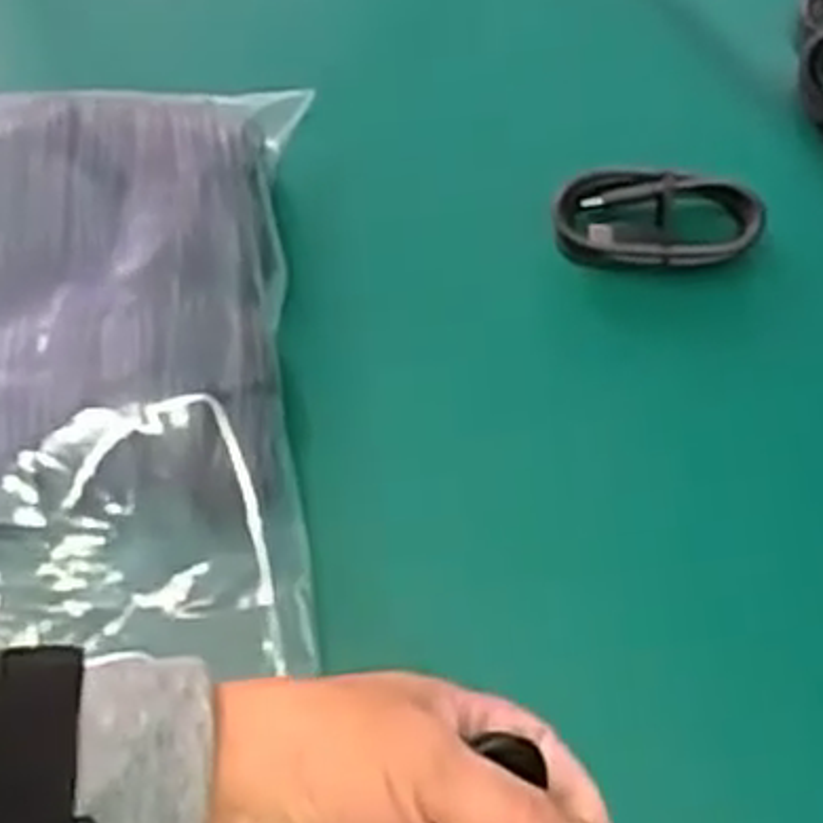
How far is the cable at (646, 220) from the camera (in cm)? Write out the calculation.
Edges: (552, 215), (765, 222)
Real size: about 7.9 cm
Apparent size = sqrt((765 - 552)^2 + (222 - 215)^2) = 213 px
Focal length: about 1450 px
Depth = focal length * real size / apparent size = 1450 * 7.9 / 213 = 53.8 cm
